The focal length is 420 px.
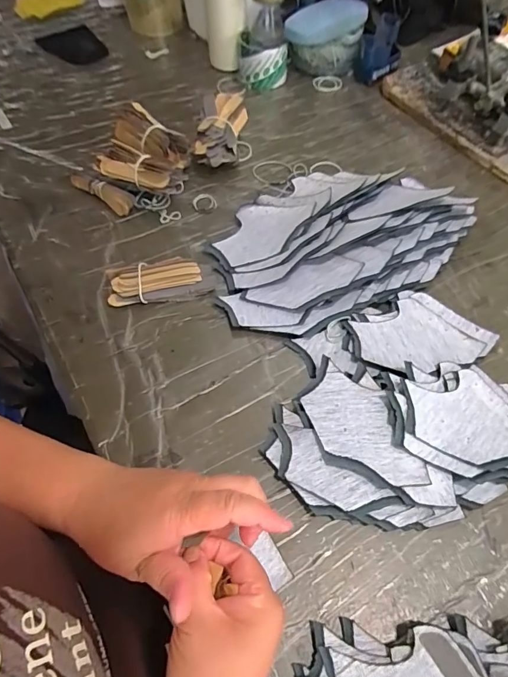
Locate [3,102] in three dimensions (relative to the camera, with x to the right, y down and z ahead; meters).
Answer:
(-0.388, -0.362, 0.709)

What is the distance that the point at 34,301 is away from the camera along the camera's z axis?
0.501 metres

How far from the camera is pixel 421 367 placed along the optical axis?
0.431m

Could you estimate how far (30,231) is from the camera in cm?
55.9

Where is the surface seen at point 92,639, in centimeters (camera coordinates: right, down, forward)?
(-9.8, 18.7, 24.9)

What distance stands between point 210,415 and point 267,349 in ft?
0.325

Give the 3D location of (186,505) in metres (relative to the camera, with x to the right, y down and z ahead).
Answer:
(-0.041, 0.106, 0.256)

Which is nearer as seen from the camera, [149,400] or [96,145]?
[149,400]

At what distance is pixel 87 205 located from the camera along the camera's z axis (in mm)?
590

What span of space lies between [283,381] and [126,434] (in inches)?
6.52

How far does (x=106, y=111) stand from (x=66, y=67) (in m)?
0.172

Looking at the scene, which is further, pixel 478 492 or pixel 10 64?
pixel 10 64

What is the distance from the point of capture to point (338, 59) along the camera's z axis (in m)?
0.746

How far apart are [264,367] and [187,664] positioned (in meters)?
0.277

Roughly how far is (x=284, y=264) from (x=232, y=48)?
1.629ft

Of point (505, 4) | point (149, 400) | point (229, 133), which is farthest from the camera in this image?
point (505, 4)

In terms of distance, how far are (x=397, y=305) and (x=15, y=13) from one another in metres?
0.927

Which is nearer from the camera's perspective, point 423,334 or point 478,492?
point 478,492

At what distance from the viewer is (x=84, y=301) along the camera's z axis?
496mm

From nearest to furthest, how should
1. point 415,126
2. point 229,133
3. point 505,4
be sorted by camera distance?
point 229,133, point 415,126, point 505,4

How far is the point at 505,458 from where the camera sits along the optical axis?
0.356 meters

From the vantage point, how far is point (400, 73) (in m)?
0.735

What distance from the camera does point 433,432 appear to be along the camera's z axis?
0.371 meters
